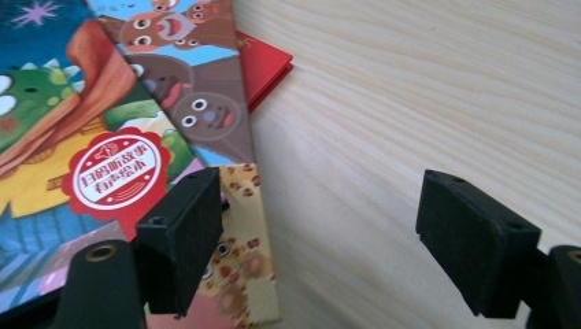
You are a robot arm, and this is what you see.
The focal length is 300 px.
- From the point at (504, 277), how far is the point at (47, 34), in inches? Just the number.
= 8.3
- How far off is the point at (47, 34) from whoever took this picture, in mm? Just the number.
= 150
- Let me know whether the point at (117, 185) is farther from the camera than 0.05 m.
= Yes.
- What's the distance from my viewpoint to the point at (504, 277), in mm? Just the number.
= 64
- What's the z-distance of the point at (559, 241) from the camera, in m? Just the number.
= 0.129
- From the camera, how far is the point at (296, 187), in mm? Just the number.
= 145
